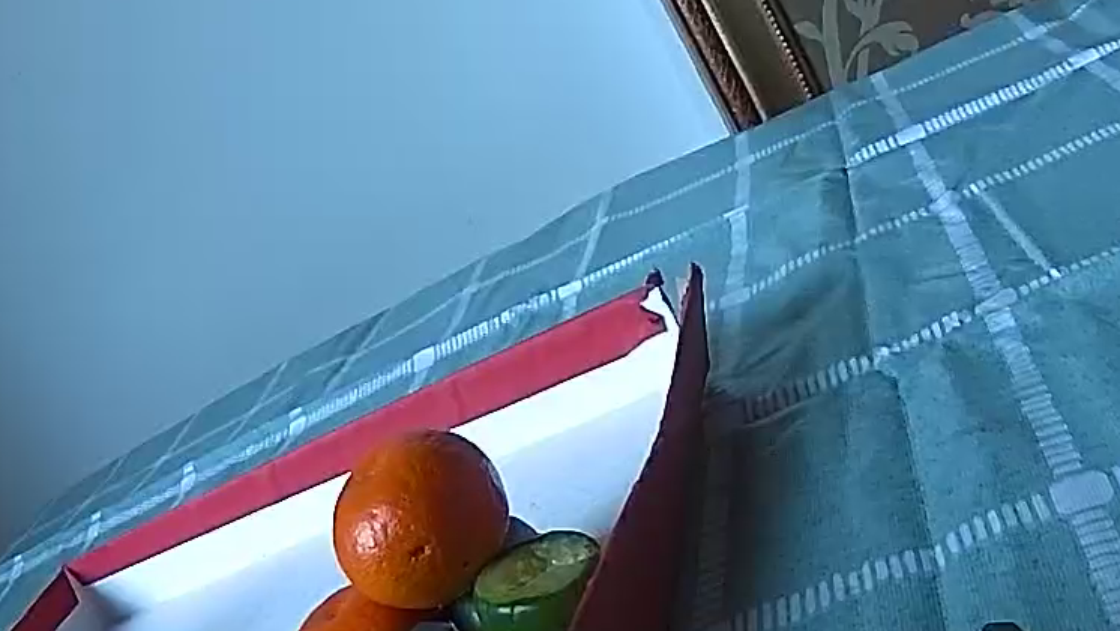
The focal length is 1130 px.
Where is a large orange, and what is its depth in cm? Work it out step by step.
Pixel: (418, 525)
Endpoints: (360, 588), (479, 449)
Size in the image = sqrt((479 - 360)**2 + (588 - 449)**2) = 183 px
Physical size ~ 4.5 cm
Depth = focal length * physical size / size in the image = 1130 * 4.5 / 183 = 27.8 cm
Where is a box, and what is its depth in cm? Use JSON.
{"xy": [176, 619], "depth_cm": 41.9}
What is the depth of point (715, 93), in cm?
89.3
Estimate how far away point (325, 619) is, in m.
0.274
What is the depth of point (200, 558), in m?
0.436
